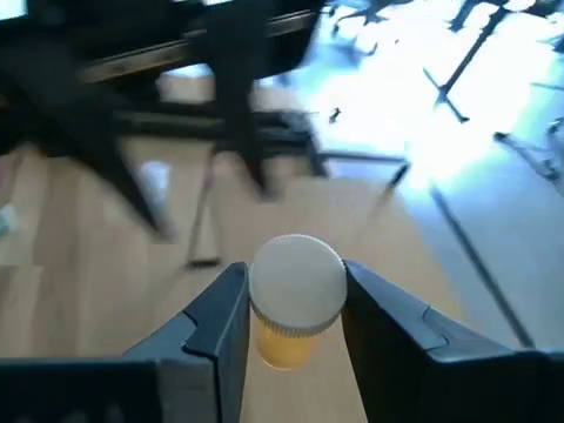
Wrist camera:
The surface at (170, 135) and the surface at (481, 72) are 374cm apart.
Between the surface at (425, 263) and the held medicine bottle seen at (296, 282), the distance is 28cm.
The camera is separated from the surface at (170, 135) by 56cm.
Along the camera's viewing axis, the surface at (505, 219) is 218cm out.
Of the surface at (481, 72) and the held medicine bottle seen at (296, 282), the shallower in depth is the held medicine bottle seen at (296, 282).
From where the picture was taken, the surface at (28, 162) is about 46cm away.
